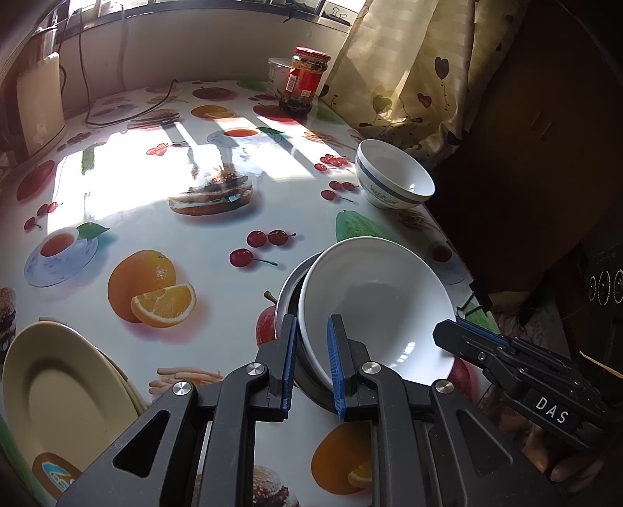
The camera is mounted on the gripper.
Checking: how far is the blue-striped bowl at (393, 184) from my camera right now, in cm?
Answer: 23.8 centimeters
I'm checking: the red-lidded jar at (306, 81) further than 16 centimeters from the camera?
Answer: yep
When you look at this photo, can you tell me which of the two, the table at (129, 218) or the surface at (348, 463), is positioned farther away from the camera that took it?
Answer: the table at (129, 218)
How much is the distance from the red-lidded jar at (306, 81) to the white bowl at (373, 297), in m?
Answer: 0.390 meters
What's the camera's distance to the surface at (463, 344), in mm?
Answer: 119 millimeters
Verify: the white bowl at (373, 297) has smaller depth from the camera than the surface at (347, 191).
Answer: yep
